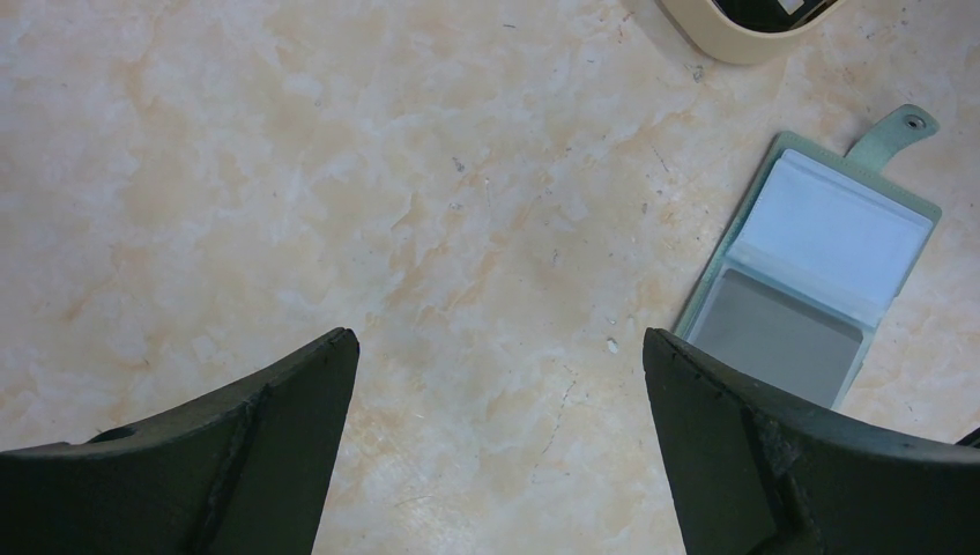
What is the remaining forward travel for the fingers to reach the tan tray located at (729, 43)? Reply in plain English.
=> 19.0 cm or so.
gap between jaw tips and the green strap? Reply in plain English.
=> 26.2 cm in a straight line.
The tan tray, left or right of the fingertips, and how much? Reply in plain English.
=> Roughly 12.5 cm right for the tan tray.
